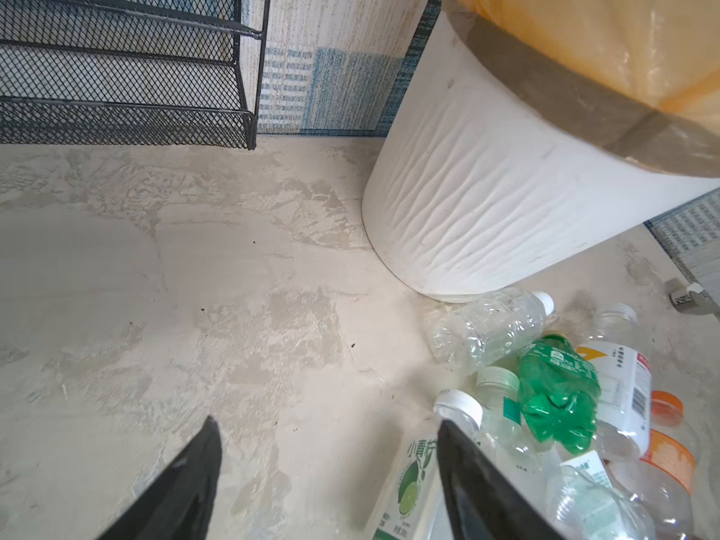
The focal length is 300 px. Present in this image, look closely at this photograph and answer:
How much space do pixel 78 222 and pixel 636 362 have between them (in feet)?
1.969

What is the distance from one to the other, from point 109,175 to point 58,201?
0.053 m

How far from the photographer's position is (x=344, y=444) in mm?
282

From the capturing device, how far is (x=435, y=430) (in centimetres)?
27.2

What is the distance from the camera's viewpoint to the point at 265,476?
0.249 meters

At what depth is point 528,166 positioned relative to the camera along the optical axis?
0.215 metres

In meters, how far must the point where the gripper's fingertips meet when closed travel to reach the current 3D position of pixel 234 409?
0.204

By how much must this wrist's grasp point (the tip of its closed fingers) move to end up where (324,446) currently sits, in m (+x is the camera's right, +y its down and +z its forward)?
(-0.023, 0.100, 0.180)

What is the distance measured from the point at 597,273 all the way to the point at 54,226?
0.728 m

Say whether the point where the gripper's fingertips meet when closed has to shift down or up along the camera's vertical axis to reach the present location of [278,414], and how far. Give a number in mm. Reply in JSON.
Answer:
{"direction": "down", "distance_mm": 74}

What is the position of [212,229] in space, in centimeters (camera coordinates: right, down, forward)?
(-16.6, -4.3, 32.1)

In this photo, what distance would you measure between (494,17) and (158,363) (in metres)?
0.342

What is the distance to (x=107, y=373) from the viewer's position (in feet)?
0.771

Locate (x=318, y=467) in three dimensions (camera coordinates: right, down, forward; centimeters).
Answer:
(-3.8, 16.0, 26.6)

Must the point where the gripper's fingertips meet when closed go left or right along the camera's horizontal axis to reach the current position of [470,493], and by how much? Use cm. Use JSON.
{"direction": "right", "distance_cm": 3.8}

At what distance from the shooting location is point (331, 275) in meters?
0.351

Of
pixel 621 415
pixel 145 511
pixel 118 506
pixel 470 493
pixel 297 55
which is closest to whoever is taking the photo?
pixel 145 511

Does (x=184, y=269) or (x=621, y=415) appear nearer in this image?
(x=184, y=269)

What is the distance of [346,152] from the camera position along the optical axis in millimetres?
448

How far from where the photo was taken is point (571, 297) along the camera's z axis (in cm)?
48.3

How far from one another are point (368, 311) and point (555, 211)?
194mm

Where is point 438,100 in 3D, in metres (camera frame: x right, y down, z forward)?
(0.059, -0.124, 0.240)

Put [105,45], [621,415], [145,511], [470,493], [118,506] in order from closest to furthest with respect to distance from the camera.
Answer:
[145,511]
[470,493]
[118,506]
[105,45]
[621,415]

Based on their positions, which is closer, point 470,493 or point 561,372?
point 470,493

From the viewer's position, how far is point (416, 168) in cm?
28.2

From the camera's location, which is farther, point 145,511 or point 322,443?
point 322,443

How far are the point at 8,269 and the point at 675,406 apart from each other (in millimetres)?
698
